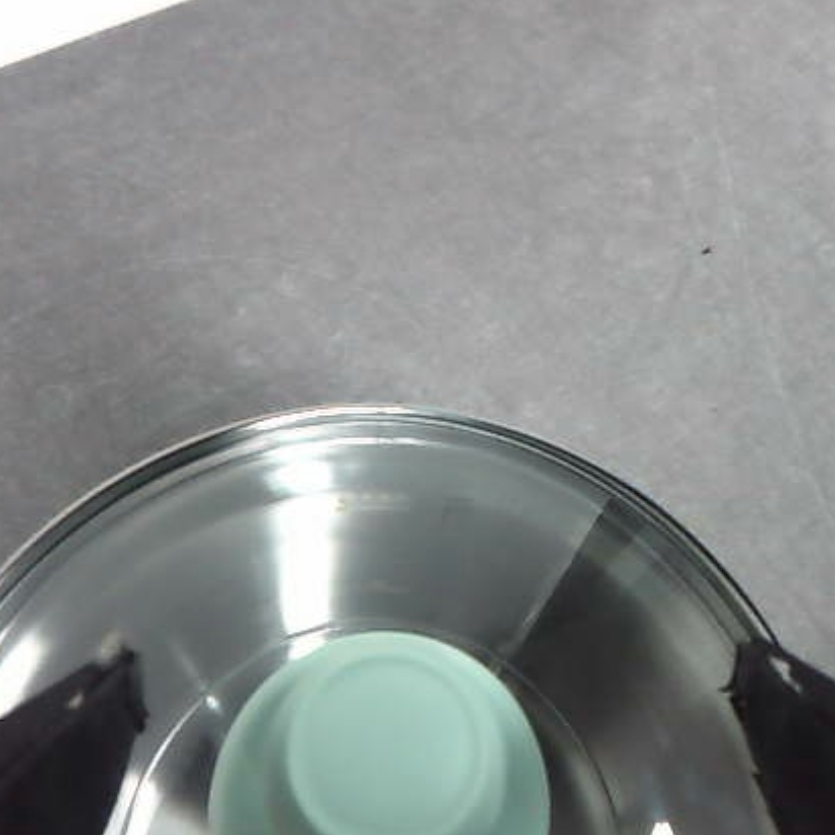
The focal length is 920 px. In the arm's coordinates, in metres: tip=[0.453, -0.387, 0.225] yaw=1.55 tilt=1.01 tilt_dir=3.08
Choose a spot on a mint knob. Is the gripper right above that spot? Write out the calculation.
Mint knob: pixel (380, 773)
Spot straight below the gripper: (447, 675)
Gap right in the picture ~ -0.009 m
Gap up in the picture ~ -0.013 m
Picture right, in the arm's axes = (cos(yaw), sin(yaw)) = (cos(1.55), sin(1.55)) = (0.021, 1.000)
Picture up, in the arm's axes = (-sin(yaw), cos(yaw)) = (-1.000, 0.021)
Move = gap right * picture right + gap up * picture up = -0.009 * (0.021, 1.000) + (-0.013) * (-1.000, 0.021) = (0.013, -0.009) m
Goal = tip + move = (0.453, -0.387) + (0.013, -0.009) = (0.466, -0.396) m
Length of the move = sqrt(0.013**2 + (-0.009)**2) = 0.016 m
Lined up (within 0.02 m)? 0.016 < 0.02, so yes
